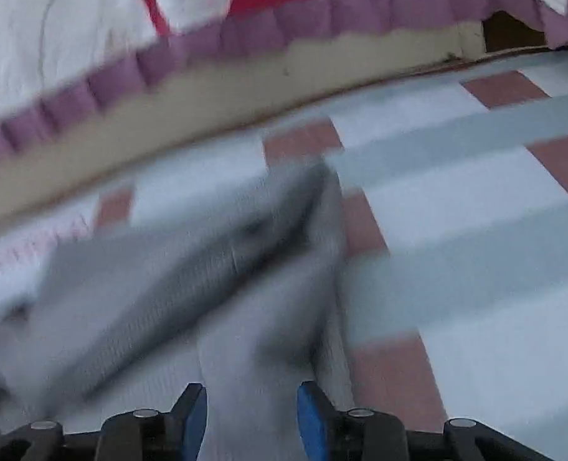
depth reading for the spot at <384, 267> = 10.3 inches
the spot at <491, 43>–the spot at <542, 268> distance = 12.9 inches
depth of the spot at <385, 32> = 16.8 inches
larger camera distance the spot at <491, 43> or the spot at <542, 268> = The spot at <491, 43>
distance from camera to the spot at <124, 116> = 17.5 inches
